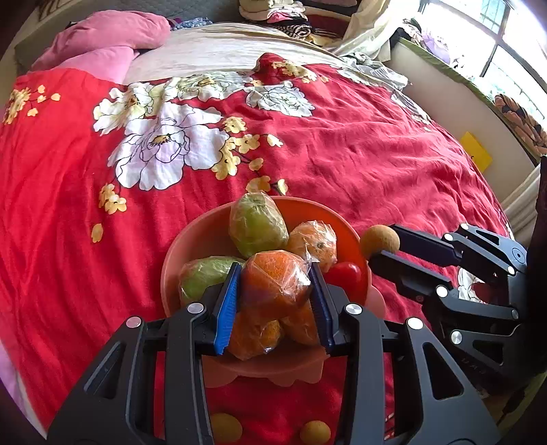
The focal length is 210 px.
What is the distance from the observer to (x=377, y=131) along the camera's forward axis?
256 mm

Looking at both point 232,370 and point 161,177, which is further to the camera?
point 161,177

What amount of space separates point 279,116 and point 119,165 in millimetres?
199

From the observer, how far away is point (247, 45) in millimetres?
552

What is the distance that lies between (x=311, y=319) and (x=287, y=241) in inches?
2.28

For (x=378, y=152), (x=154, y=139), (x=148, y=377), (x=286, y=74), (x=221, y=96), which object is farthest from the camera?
(x=286, y=74)

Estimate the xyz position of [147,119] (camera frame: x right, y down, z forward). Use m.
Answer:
(-0.179, -0.141, 0.237)

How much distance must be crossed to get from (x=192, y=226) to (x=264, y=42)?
0.81 metres

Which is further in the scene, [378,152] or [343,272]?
[378,152]

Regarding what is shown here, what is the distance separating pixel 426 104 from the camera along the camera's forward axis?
1113mm

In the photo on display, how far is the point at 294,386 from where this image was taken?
0.11 m

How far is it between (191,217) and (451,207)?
318 mm

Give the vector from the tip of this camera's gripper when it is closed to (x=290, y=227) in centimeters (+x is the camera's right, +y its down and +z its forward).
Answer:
(1.4, -2.8, 4.0)

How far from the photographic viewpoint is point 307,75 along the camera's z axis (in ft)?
1.02

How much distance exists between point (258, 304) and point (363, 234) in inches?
3.04

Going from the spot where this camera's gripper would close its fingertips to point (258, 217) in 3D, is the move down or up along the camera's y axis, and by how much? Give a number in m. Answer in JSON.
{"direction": "up", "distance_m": 0.036}

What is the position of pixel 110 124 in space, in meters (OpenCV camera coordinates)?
(-0.248, -0.143, 0.225)

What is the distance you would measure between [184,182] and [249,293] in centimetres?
12.9

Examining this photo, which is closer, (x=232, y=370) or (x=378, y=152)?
(x=232, y=370)

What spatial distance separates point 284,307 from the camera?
3.79 inches

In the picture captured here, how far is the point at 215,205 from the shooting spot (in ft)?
0.58

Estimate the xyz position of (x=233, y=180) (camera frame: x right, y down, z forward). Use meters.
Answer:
(-0.037, -0.035, 0.189)

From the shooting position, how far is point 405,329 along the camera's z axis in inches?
2.42

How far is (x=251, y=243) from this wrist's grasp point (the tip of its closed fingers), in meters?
0.03

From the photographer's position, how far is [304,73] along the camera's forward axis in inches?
12.47

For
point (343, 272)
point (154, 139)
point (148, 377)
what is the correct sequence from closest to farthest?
point (148, 377)
point (343, 272)
point (154, 139)

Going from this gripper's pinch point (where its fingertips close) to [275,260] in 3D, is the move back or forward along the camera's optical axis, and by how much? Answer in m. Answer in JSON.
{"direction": "back", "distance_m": 0.025}
